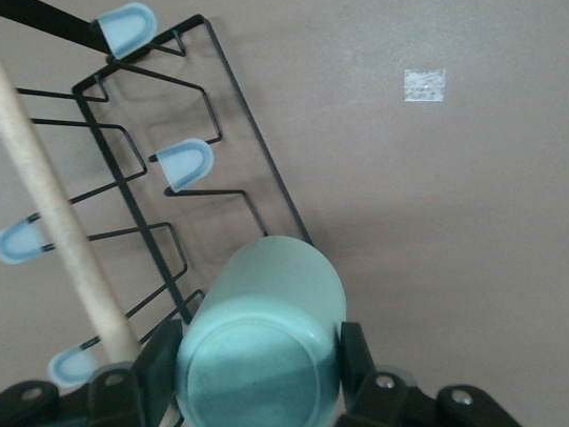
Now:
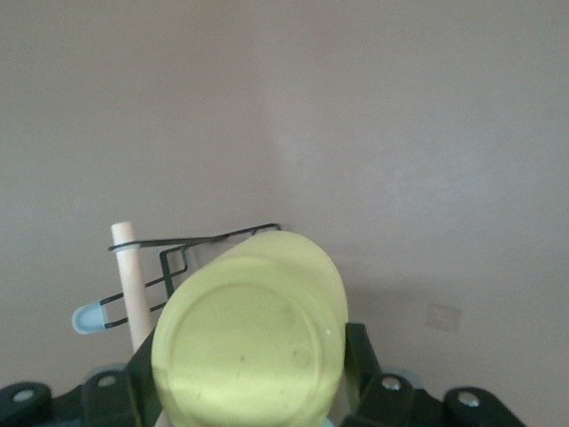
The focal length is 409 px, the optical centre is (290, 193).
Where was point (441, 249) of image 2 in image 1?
[407, 3]
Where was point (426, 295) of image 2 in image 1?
[398, 63]
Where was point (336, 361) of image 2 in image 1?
moved
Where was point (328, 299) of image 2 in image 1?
moved
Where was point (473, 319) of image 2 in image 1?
[458, 79]
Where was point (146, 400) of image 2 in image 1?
on the gripper
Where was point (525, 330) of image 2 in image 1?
[520, 78]
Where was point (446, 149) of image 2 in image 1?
out of view
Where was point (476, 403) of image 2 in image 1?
on the gripper
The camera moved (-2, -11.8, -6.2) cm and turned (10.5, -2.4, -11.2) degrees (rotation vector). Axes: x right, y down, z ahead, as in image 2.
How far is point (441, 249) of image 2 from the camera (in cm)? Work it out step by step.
In image 1: (407, 3)
Lens distortion: small
With the camera's turn undone = (407, 3) rotated by (-10.5, 2.4, 11.2) degrees = (444, 112)
Parallax in y = 112 - 249 = -137 px
Pixels from centre = 112 - 193 = -81 px
Depth = (focal length * move down - pixels from centre * move ahead) / parallax = (409 * (-11.8) - (-81) * (-6.2)) / (-137) = (-4826.2 - 502.2) / (-137) = -5328.4 / (-137) = 38.9 cm
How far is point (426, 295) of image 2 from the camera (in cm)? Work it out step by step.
In image 1: (398, 63)
Lens distortion: small
With the camera's turn undone = (398, 63) rotated by (-10.5, 2.4, 11.2) degrees = (428, 164)
Parallax in y = 164 - 295 = -131 px
Pixels from centre = 164 - 193 = -29 px
Depth = (focal length * move down - pixels from centre * move ahead) / parallax = (409 * (-11.8) - (-29) * (-6.2)) / (-131) = (-4826.2 - 179.8) / (-131) = -5006 / (-131) = 38.2 cm
